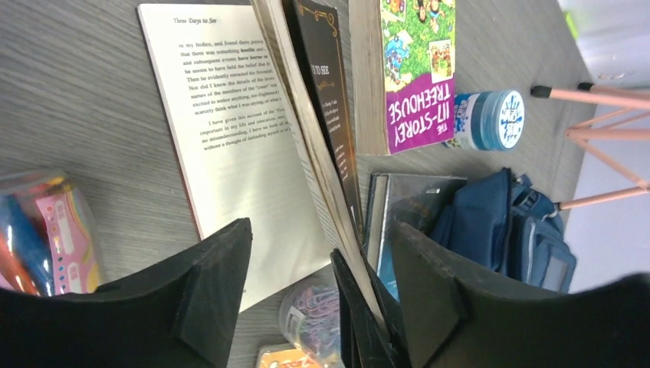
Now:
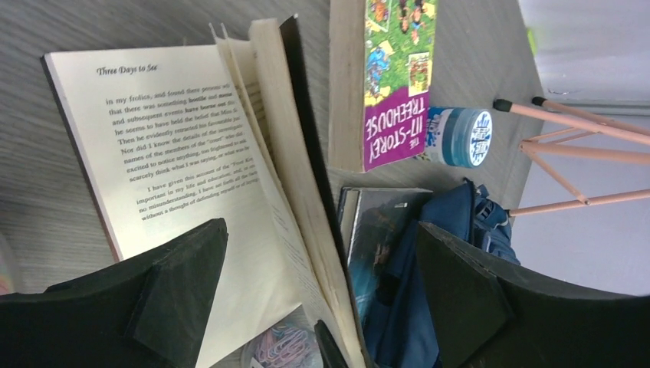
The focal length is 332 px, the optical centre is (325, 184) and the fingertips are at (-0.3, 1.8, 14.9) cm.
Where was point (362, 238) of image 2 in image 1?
[394, 221]
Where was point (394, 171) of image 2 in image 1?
[424, 159]
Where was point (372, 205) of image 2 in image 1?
[402, 189]
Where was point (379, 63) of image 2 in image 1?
[398, 51]
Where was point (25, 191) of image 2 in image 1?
[98, 168]
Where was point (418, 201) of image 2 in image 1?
[451, 187]
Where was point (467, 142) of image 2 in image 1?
[497, 124]
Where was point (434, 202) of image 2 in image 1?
[467, 188]
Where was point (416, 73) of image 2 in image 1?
[438, 60]
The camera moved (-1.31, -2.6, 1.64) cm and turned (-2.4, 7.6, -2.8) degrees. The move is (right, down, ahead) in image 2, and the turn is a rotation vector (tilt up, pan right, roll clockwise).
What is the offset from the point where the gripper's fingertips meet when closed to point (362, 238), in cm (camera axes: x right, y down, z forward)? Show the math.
In image 1: (394, 221)
Lens distortion: small
Without the rotation = (394, 221) rotated by (2.4, -7.6, 2.8) degrees = (347, 209)
Disparity in y = 209 - 238 = -29 px
Pixels from centre = 209 - 184 = 25 px
Depth = (focal length * move down - pixels from centre * move ahead) / disparity = (332 * (-2.6) - 25 * 1.64) / (-29) = (-863.2 - 41) / (-29) = -904.2 / (-29) = 31.2 cm
Right of the camera = (x - centre x) * depth / focal length = (362 - 325) * 31.2 / 332 = 3.5 cm
Down from the camera = (y - centre y) * depth / focal length = (238 - 184) * 31.2 / 332 = 5.1 cm
Offset = (right, down, depth) - fingertips = (3.5, 5.1, 31.2) - (-0.3, 1.8, 14.9) = (3.8, 3.3, 16.3) cm
Would closing now pinch that exact spot? no
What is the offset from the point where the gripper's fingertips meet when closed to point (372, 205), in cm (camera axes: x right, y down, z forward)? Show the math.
In image 1: (402, 189)
Lens distortion: small
Without the rotation = (402, 189) rotated by (2.4, -7.6, 2.8) degrees = (357, 178)
Disparity in y = 178 - 205 = -27 px
Pixels from centre = 178 - 184 = -6 px
Depth = (focal length * move down - pixels from centre * move ahead) / disparity = (332 * (-2.6) - (-6) * 1.64) / (-27) = (-863.2 - (-9.84)) / (-27) = -853.36 / (-27) = 31.6 cm
Right of the camera = (x - centre x) * depth / focal length = (372 - 325) * 31.6 / 332 = 4.5 cm
Down from the camera = (y - centre y) * depth / focal length = (205 - 184) * 31.6 / 332 = 2.0 cm
Offset = (right, down, depth) - fingertips = (4.5, 2.0, 31.6) - (-0.3, 1.8, 14.9) = (4.8, 0.2, 16.7) cm
Would closing now pinch that exact spot? no
